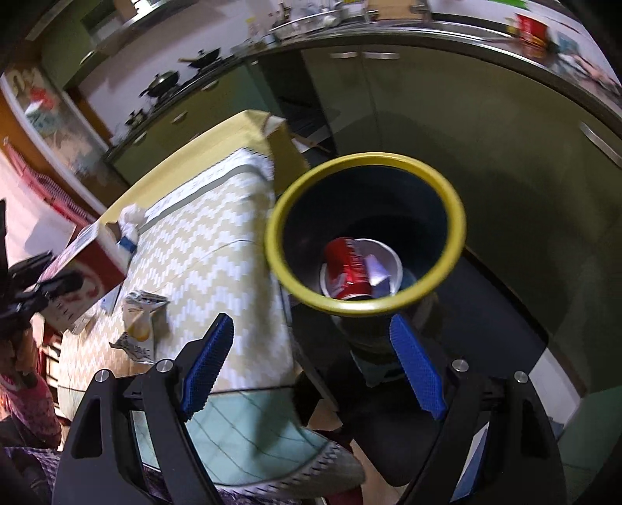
- can see the white cup: yes
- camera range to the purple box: not in the image
- viewer distance to pixel 263,56: 102 cm
- bin visible: yes
